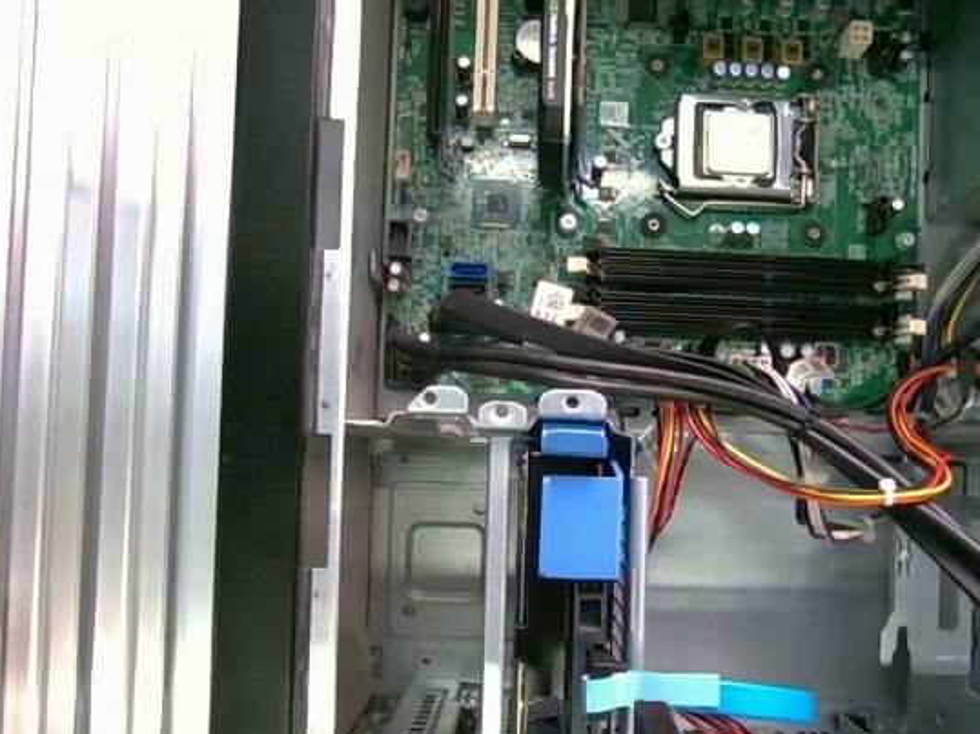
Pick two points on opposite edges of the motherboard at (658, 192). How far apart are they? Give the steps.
Real size ≈ 24.6 cm
Edges: (389, 181), (918, 204)
Size in the image = √((918 − 389)² + (204 − 181)²) = 529 px
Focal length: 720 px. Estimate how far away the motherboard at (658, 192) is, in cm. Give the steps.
Depth = focal length × real size ÷ size in the image = 720 × 24.6 ÷ 529 = 33.5 cm
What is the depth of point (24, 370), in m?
0.33
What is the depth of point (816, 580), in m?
0.34
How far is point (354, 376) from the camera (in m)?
0.28
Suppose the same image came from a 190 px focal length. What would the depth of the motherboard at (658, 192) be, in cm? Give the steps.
Depth = focal length × real size ÷ size in the image = 190 × 24.6 ÷ 529 = 8.8 cm
